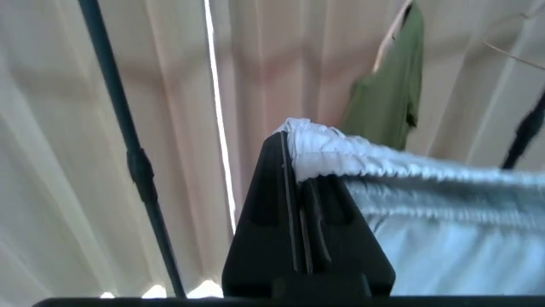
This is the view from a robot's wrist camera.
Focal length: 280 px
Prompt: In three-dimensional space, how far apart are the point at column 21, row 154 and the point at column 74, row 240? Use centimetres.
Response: 31

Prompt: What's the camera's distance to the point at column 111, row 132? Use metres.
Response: 0.64

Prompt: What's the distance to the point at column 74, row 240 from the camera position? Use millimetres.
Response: 822

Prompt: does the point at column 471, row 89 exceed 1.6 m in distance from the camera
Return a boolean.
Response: False

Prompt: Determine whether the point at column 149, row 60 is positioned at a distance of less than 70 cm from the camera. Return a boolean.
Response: True

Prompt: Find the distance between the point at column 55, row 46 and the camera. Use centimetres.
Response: 52

